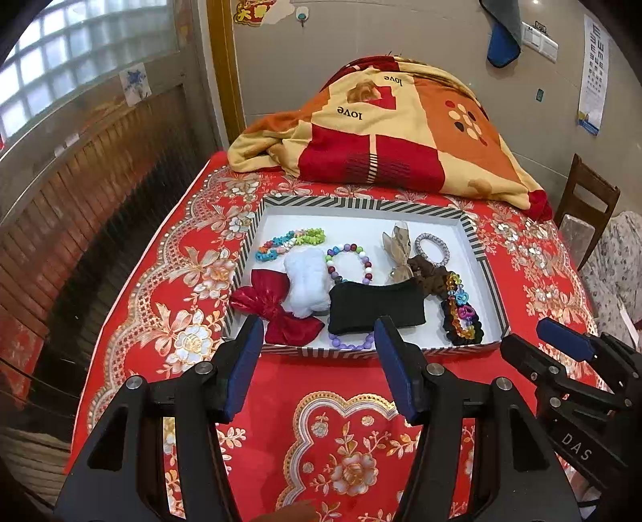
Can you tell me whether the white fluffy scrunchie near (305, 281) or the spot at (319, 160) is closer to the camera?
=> the white fluffy scrunchie near (305, 281)
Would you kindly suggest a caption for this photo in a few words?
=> Hair accessories and bracelets in a tray
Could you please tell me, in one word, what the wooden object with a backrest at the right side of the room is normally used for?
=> Sitting
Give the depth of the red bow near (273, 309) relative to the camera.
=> around 26.0 cm
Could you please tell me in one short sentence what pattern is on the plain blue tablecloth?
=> The tablecloth is actually red, with a floral pattern.
